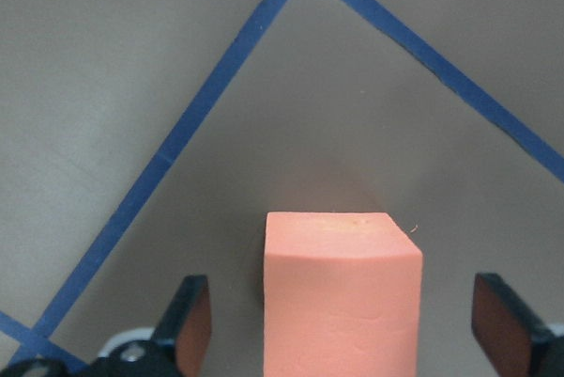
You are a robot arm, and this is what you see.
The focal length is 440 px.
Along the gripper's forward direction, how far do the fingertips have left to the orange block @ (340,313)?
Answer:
I'd say 13 millimetres.
